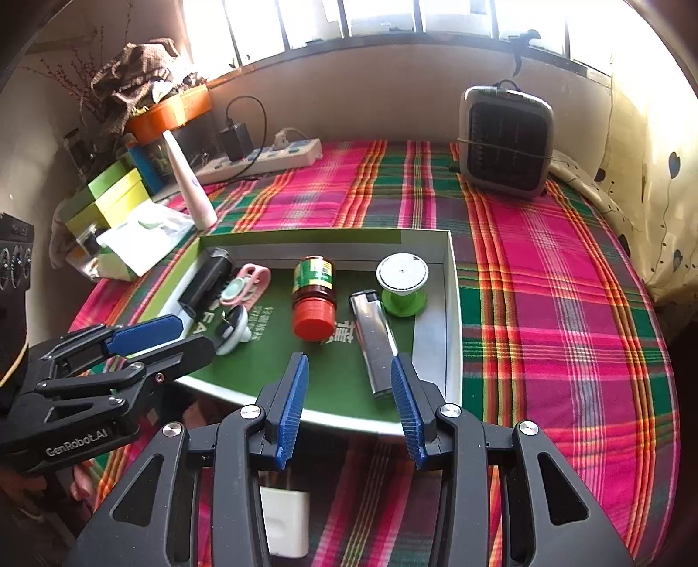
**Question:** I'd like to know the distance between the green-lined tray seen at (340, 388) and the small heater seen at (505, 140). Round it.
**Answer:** Around 30 centimetres.

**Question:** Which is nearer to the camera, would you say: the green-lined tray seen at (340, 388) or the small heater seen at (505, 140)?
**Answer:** The green-lined tray.

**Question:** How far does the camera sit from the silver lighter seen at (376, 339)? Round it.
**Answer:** Around 17 centimetres.

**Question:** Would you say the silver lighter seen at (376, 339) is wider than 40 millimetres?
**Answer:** No.

